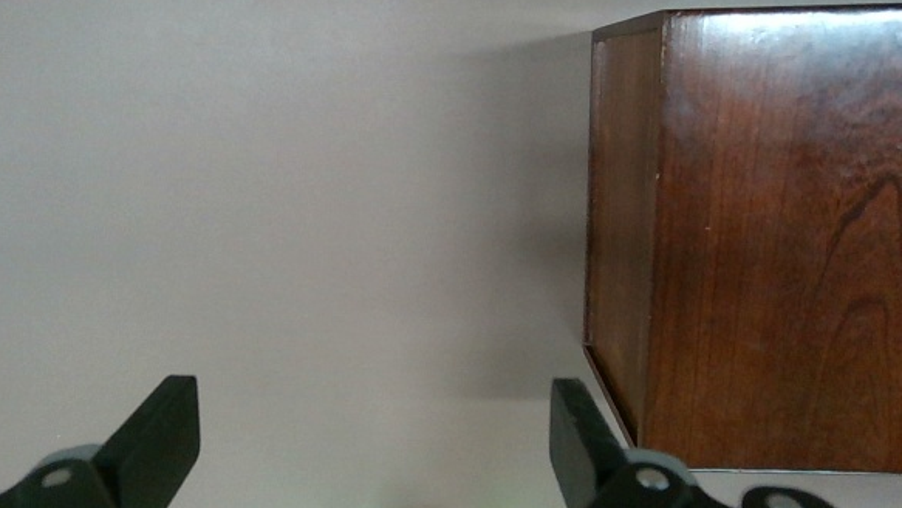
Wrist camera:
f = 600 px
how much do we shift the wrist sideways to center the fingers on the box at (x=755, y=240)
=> 253 mm to the right
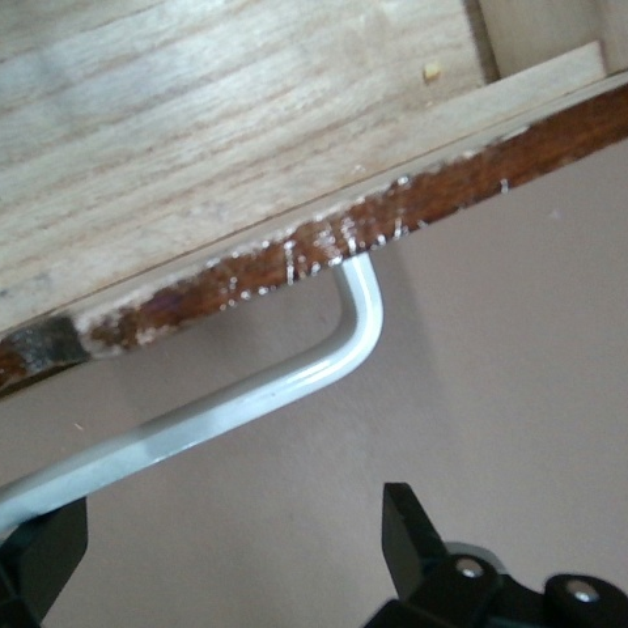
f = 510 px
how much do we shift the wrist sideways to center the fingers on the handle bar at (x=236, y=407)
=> 3 mm to the right
